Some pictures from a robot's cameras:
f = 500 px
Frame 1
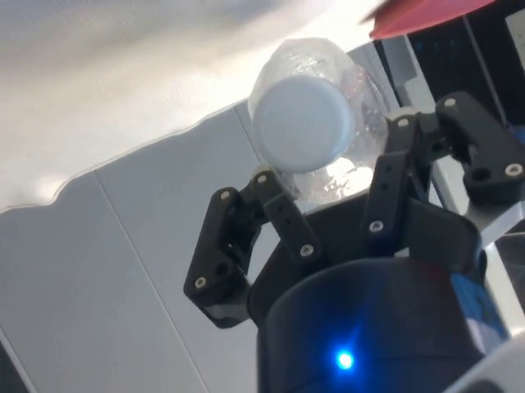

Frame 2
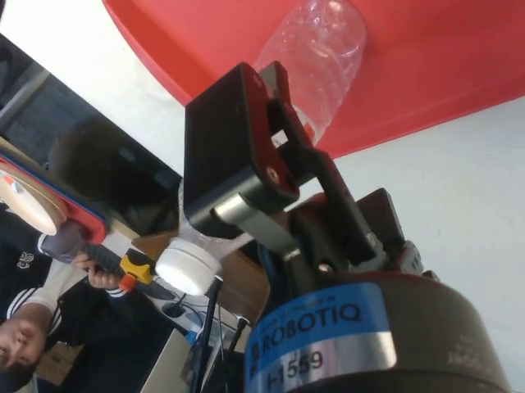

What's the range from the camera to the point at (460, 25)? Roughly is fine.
33cm
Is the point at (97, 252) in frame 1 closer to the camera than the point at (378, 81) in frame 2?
No
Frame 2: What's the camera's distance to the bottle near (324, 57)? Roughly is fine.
33cm
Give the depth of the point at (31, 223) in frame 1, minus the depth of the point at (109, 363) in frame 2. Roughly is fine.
-84cm
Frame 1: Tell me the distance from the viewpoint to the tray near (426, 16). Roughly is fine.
51cm
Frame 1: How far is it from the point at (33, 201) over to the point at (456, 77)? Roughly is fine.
208cm
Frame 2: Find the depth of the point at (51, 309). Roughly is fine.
178cm
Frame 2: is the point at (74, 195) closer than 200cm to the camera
Yes
